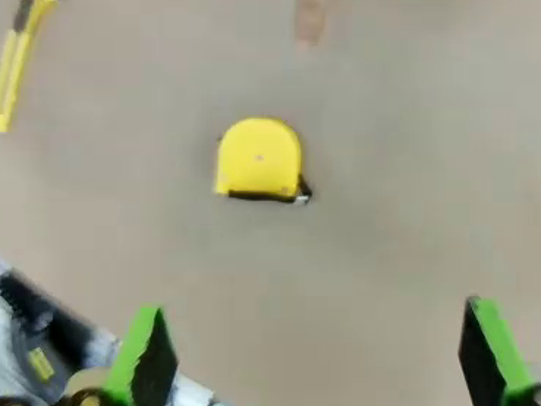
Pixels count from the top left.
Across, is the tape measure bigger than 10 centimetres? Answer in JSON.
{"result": false}

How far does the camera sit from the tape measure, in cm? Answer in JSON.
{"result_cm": 36.9}

